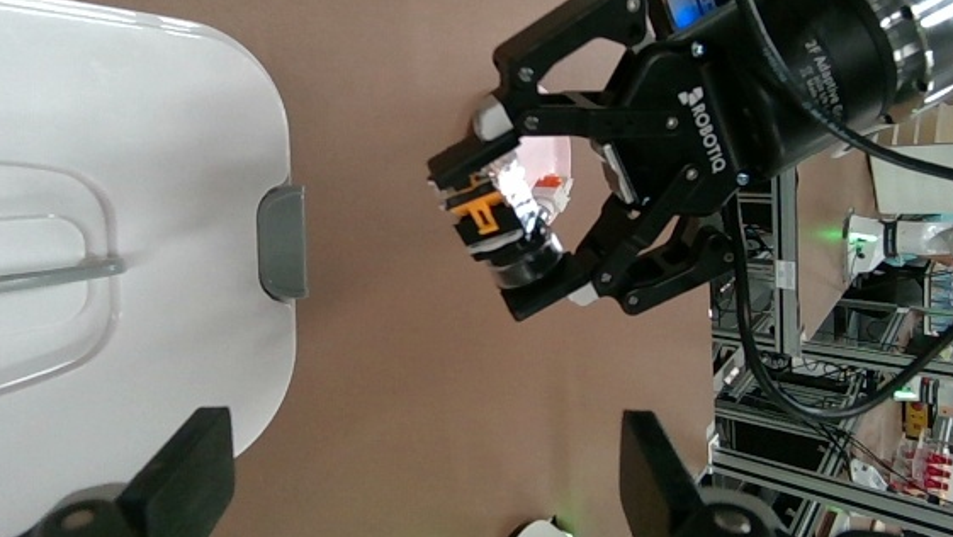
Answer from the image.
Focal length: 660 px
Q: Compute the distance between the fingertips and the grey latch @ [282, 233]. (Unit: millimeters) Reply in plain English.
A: Around 224 millimetres to the grey latch @ [282, 233].
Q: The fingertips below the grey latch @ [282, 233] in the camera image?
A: Yes.
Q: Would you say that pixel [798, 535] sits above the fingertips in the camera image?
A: No.
